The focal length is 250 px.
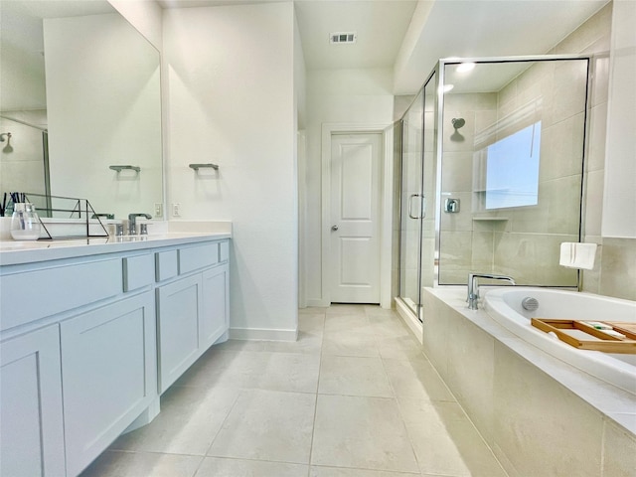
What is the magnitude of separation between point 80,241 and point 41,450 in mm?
732

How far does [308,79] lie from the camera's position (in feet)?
9.30

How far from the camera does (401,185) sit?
2.84 metres

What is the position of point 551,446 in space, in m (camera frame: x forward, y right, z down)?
(0.76, 0.70, 0.63)

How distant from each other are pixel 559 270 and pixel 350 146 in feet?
7.13

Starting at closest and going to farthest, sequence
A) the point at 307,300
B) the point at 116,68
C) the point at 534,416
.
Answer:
the point at 534,416 → the point at 116,68 → the point at 307,300

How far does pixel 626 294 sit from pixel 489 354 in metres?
1.08

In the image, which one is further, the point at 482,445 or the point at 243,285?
the point at 243,285

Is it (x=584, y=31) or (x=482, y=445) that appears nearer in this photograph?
(x=482, y=445)

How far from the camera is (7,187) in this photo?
108cm

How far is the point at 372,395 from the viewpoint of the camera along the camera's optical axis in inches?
54.7

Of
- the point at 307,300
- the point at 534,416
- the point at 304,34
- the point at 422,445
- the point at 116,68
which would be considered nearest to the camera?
the point at 534,416

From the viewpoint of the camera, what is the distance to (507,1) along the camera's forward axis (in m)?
1.55

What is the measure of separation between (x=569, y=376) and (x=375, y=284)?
2.22 meters

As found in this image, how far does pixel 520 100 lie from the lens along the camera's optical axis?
223cm

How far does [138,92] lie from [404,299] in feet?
9.63

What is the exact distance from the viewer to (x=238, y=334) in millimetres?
2064

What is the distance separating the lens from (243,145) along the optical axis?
1.99 m

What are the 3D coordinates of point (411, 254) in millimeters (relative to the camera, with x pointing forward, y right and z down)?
(2650, 983, 172)

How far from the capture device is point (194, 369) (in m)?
1.65

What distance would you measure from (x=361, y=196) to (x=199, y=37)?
2.03 meters

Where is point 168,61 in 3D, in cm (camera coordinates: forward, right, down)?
(202, -119, -141)

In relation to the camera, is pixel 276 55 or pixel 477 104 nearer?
pixel 276 55
